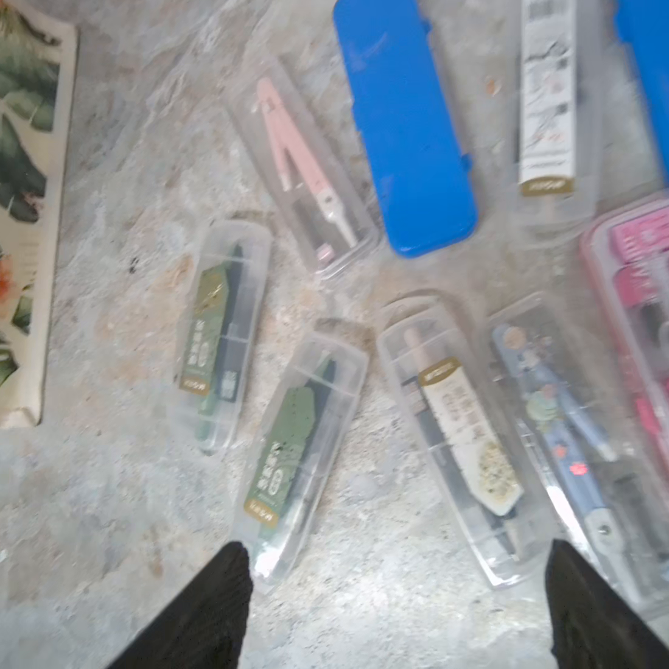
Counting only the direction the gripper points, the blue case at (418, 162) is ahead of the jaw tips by 17.5 centimetres.
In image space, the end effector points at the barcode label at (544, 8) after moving up.
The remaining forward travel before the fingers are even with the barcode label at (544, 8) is 20.4 centimetres.
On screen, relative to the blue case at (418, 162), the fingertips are lower.
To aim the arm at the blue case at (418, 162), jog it 1.3 centimetres to the right and 6.1 centimetres up.
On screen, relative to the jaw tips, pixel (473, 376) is higher.
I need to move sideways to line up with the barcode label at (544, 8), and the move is 8.0 centimetres to the right.
